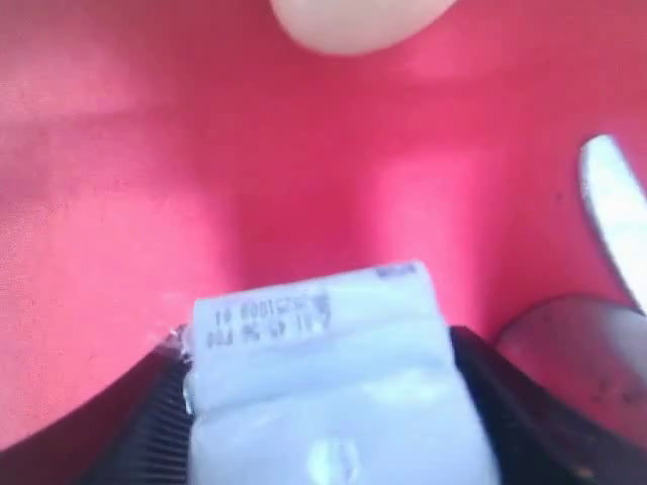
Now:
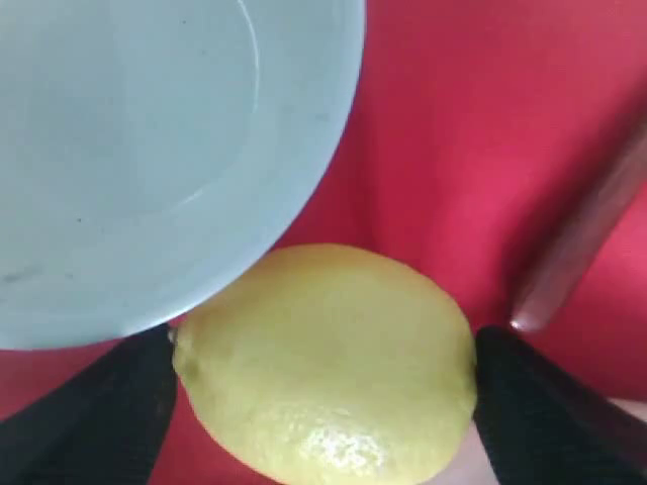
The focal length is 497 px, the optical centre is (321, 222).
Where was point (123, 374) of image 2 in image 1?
on the gripper
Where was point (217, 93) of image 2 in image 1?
out of view
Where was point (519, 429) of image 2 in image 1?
on the gripper
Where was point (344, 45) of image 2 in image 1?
out of view
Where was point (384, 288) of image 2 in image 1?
out of view
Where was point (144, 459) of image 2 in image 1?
on the gripper
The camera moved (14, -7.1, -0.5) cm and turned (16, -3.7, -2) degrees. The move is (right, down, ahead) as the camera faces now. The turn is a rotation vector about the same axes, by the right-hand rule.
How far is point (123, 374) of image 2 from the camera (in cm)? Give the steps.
Same point in image 1: it moves with the camera, so can't triangulate
Depth by eye ~ 8.7 cm
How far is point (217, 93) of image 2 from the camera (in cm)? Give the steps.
Same point in image 1: out of view, so can't triangulate
Depth by eye ~ 13.9 cm
